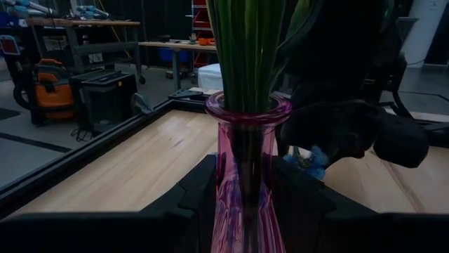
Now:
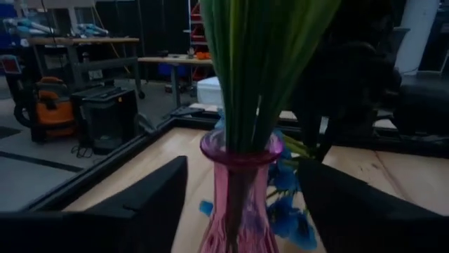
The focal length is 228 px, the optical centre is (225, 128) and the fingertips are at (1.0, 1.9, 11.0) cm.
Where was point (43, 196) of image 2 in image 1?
[36, 171]
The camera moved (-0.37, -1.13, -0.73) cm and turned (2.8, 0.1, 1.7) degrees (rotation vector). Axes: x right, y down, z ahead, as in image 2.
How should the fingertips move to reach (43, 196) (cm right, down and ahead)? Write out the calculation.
In image 1: (36, 171)
Lens distortion: small
Corrected for the turn = (36, 171) rotated by (-2.8, -0.1, -1.7) degrees = (35, 188)
Disparity in x = 35 - 43 = -8 px, too small to triangulate
Depth by eye ~ 25.6 cm
Right of the camera ~ -20.8 cm
Down from the camera ~ 7.7 cm
From the fingertips = (right, down, depth) - fingertips = (-20.8, 7.7, 25.6) - (1.0, 1.9, 11.0) = (-21.8, 5.8, 14.6) cm
Between the fingers? no
